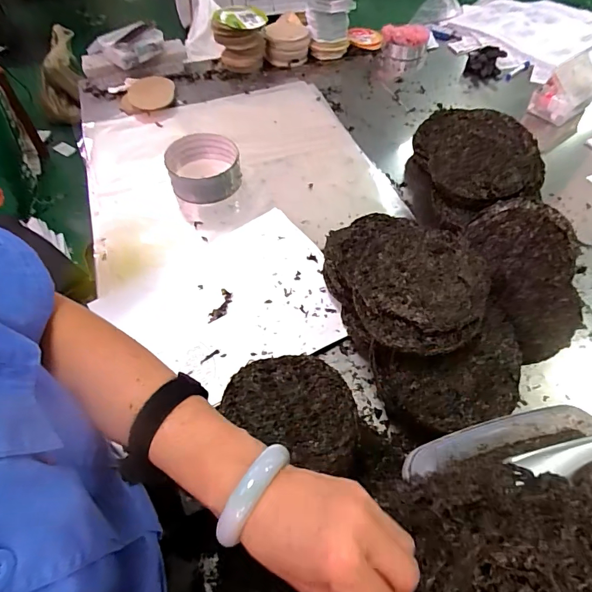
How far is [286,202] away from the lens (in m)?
1.06

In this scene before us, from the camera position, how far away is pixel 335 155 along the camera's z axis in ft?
3.87

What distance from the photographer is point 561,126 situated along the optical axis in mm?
1316

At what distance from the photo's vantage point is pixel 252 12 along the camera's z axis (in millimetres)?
1347

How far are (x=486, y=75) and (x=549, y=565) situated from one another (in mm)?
1639

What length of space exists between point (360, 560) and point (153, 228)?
0.94 metres

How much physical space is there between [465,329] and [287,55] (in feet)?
4.16

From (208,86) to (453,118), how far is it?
0.81 m

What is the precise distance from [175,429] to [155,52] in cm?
143.3

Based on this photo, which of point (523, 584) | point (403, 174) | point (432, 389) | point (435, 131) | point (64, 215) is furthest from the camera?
point (64, 215)

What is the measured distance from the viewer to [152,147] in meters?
1.21

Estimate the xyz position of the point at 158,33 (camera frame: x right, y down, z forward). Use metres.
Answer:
(-0.449, -0.858, 1.358)

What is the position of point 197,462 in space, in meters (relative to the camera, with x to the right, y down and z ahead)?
(-0.068, 0.115, 0.287)

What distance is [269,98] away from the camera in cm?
136.8

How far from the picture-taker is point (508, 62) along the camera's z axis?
4.841 feet

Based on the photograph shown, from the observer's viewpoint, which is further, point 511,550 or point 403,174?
point 403,174

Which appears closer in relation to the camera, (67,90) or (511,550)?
(511,550)

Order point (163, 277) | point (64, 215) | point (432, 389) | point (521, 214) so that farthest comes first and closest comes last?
point (64, 215) > point (163, 277) > point (521, 214) > point (432, 389)

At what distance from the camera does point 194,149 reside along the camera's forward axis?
3.632ft

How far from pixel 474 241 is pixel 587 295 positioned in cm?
33.6

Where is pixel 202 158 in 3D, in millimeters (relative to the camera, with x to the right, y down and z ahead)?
(-250, -371, 1121)

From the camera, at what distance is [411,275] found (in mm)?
685
